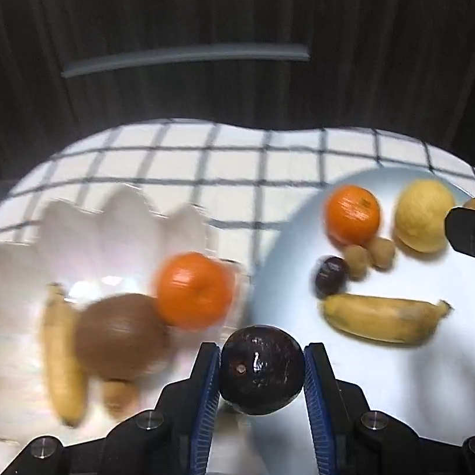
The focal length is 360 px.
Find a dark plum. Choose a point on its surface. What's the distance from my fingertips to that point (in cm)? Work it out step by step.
Where the fingertips would meet: pixel (260, 356), depth: about 13.1 cm
Dark plum: pixel (260, 360), depth: about 10.9 cm
Ahead = object depth - fingertip depth = 10.9 - 13.1 = -2.2 cm
Right of the fingertips: about 0.0 cm
Down from the fingertips: about -0.5 cm
Total distance = sqrt(ahead^2 + right^2 + down^2) = sqrt((-2.2)^2 + 0.0^2 + (-0.5)^2) = 2.3 cm
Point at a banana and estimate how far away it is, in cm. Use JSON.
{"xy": [65, 378], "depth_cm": 19.2}
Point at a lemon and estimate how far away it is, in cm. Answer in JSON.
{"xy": [423, 206], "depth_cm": 25.0}
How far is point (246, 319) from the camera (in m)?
0.231
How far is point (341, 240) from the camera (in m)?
0.272
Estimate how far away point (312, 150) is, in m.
0.368
